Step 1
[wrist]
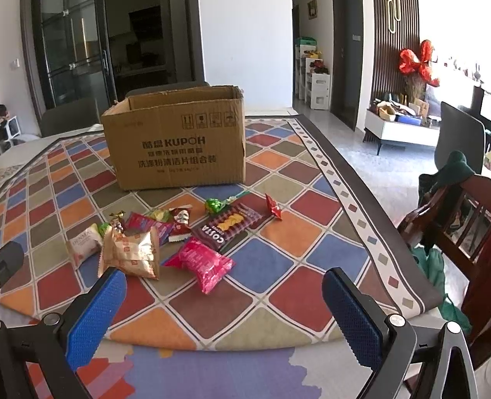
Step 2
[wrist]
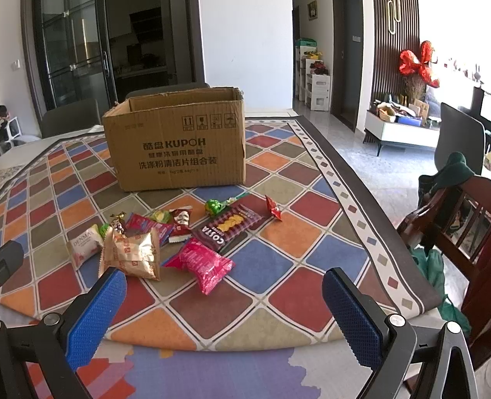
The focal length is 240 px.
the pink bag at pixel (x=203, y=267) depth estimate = 0.244 metres
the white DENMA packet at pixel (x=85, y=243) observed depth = 0.267 metres
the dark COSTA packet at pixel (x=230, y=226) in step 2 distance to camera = 0.308 metres
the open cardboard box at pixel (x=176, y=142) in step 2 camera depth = 0.354 metres
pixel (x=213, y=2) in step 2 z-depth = 1.115 metres
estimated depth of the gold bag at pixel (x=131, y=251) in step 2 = 0.248 metres
